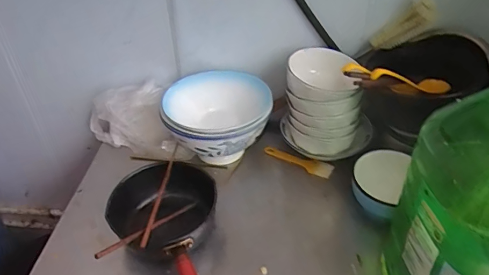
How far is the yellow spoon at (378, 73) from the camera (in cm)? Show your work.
Edges: (342, 68), (450, 89)
Physical size across the line of sight ~ 20.6 cm
Size in the image = sqrt((450 - 342)**2 + (89 - 68)**2) = 110 px
Focal length ~ 410 px
Distance = focal length * physical size / size in the image = 410 * 20.6 / 110 = 76.8 cm
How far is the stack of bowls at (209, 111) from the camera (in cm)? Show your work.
Edges: (159, 111), (271, 111)
Physical size across the line of sight ~ 24.1 cm
Size in the image = 271 - 159 = 112 px
Distance = focal length * physical size / size in the image = 410 * 24.1 / 112 = 88.2 cm
